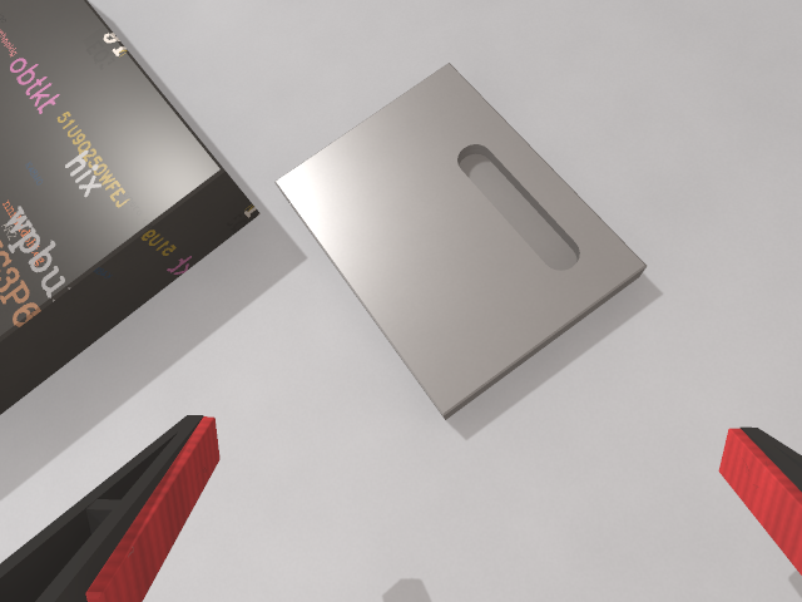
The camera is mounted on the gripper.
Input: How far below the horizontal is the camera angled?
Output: 70 degrees
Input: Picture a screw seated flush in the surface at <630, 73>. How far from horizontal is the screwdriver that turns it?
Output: 90 degrees
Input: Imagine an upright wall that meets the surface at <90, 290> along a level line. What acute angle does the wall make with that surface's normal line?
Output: 90 degrees
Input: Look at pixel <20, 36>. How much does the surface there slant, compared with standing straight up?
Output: 90 degrees
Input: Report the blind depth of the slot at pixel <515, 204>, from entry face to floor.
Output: 0.5 cm
